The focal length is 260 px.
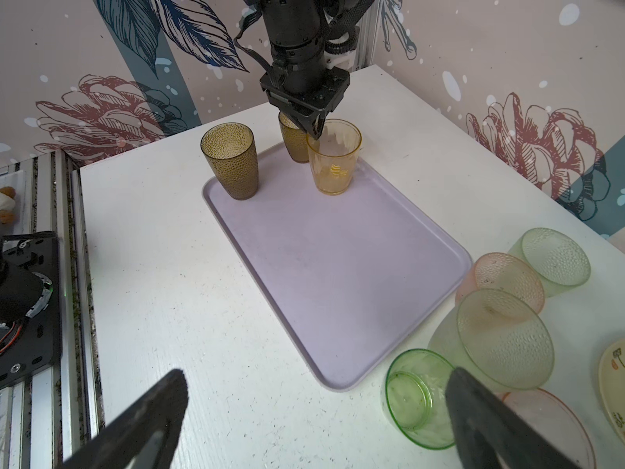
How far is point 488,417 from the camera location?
0.237 feet

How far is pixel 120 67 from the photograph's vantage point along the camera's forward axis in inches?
19.38

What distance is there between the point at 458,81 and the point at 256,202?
0.466 meters

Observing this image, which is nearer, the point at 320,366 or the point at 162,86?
the point at 320,366

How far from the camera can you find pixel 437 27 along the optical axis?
0.520 m

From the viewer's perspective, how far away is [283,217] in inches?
17.01

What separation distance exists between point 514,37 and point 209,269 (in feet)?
1.953

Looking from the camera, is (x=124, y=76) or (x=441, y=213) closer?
(x=441, y=213)

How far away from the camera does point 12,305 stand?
1.080ft

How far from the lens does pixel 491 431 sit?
71 mm

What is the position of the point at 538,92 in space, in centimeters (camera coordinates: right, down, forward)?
(36.8, -21.7, 41.6)

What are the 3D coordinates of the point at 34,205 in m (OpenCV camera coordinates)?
(-0.478, -0.047, 0.461)

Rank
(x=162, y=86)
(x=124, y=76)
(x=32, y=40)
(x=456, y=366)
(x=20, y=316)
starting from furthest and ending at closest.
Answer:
(x=162, y=86) → (x=124, y=76) → (x=32, y=40) → (x=20, y=316) → (x=456, y=366)

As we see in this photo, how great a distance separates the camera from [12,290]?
326 millimetres

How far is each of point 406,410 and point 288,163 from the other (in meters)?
0.399

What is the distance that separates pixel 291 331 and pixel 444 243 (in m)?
0.259

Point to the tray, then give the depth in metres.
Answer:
(329, 260), 0.391 metres

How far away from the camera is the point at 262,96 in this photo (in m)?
0.672
